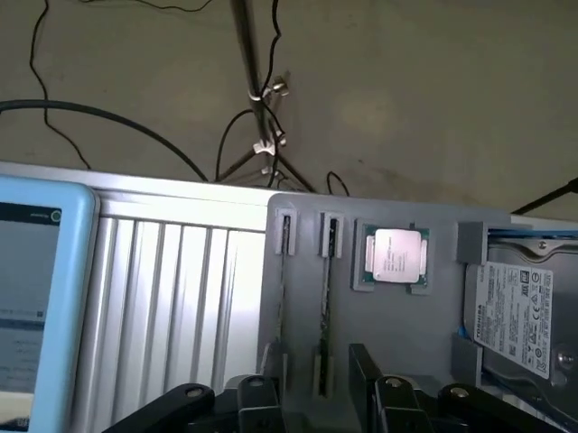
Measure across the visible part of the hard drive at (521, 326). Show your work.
True span ≈ 10.2 cm
Endpoints: (521, 235), (521, 397)
Span in pixels = 397 − 235 = 162 px
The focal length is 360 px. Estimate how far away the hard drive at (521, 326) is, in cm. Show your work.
Depth = focal length × true span ÷ span in pixels = 360 × 10.2 ÷ 162 = 22.7 cm
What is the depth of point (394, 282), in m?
0.29
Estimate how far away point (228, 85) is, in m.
1.16
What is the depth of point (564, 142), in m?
1.19
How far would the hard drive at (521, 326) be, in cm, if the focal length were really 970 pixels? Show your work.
Depth = focal length × true span ÷ span in pixels = 970 × 10.2 ÷ 162 = 61.1 cm
